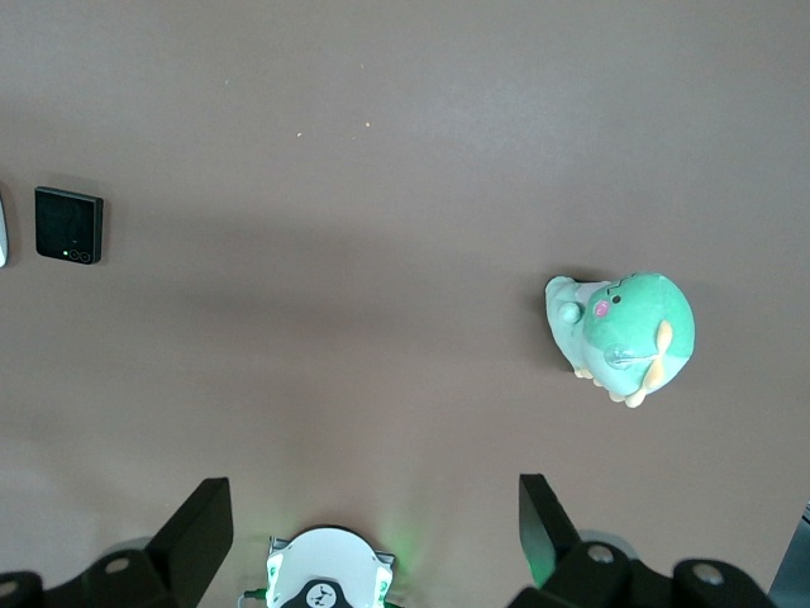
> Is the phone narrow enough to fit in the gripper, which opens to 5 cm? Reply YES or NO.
NO.
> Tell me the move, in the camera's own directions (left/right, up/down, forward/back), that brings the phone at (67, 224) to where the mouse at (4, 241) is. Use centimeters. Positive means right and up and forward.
(-9.0, -1.8, 1.5)
